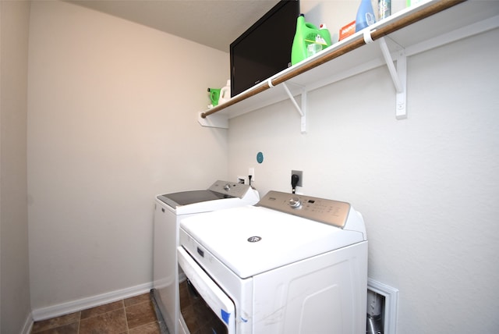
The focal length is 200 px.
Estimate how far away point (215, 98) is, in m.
2.359
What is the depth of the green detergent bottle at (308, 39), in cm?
118.1
